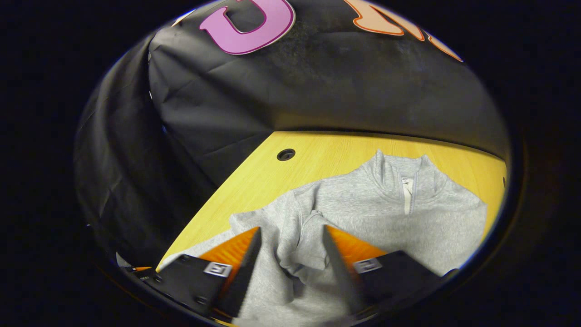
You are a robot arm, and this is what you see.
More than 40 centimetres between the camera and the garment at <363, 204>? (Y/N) N.
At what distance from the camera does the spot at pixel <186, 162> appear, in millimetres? About 561 millimetres.
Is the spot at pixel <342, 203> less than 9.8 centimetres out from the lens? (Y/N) N.
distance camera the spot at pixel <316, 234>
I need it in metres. About 0.178 metres.
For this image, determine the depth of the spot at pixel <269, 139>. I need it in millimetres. About 475 millimetres.
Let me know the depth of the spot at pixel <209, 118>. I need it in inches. About 16.1 inches.
